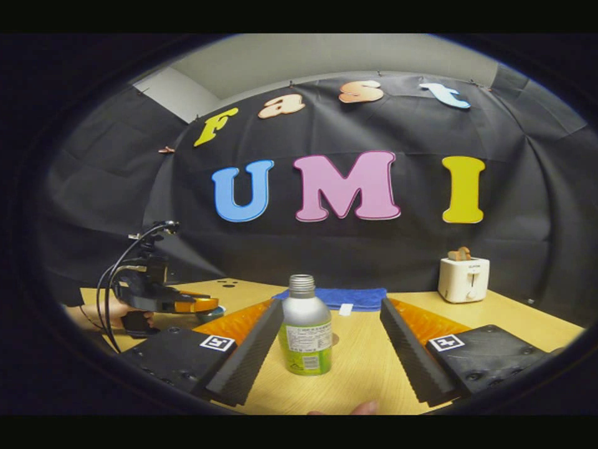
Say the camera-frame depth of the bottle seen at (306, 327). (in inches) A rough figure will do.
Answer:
7in
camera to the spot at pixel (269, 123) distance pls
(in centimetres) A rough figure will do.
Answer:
73cm
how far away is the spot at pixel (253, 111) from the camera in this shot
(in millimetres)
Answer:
773mm
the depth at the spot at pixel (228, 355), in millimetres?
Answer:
61mm
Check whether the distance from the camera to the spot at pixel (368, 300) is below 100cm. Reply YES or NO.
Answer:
YES
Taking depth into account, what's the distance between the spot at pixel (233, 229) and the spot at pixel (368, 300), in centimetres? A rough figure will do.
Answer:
64cm
